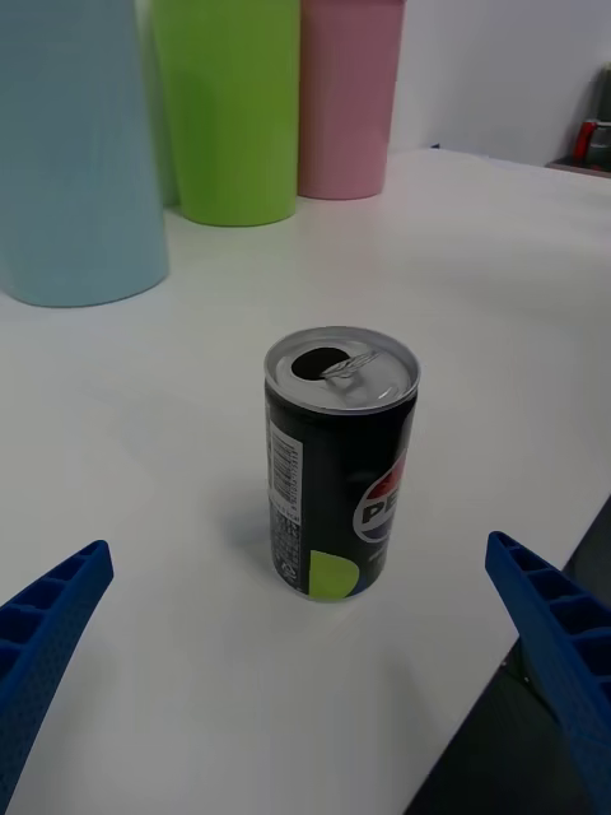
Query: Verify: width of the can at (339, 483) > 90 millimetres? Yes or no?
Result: No
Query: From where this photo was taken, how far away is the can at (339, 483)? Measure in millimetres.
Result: 169
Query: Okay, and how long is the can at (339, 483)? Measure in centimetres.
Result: 11
